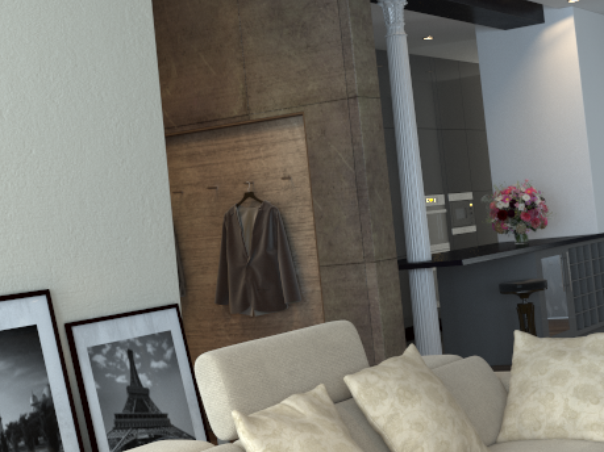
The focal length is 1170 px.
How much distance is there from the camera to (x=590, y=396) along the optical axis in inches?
169

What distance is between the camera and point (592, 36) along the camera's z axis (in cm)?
1061

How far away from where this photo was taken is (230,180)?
778cm

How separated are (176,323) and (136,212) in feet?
1.83

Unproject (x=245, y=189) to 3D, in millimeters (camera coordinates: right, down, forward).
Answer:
(-368, -240, 7715)

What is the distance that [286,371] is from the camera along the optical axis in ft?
12.2

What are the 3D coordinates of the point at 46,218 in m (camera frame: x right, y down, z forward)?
(-1.05, -0.03, 4.96)

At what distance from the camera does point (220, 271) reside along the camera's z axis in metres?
7.76

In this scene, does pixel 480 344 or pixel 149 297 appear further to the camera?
pixel 480 344

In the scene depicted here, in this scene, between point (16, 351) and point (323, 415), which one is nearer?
point (323, 415)

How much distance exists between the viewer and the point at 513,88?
10.6 m

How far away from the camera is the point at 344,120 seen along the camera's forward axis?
7126 millimetres

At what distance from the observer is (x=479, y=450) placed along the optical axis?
4.02 meters

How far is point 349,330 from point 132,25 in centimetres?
214

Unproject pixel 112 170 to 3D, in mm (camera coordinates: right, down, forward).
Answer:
(-842, -253, 5295)

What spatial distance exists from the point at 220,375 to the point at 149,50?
2477mm

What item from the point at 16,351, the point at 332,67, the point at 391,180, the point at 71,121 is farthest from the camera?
the point at 391,180

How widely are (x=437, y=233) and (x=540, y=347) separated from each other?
26.1 feet

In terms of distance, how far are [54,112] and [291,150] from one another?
264 centimetres

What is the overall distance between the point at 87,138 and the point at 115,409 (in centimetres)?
117

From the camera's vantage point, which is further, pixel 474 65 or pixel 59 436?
pixel 474 65

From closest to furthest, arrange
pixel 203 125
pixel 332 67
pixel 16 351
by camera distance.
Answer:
pixel 16 351
pixel 332 67
pixel 203 125

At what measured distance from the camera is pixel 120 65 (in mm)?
5387
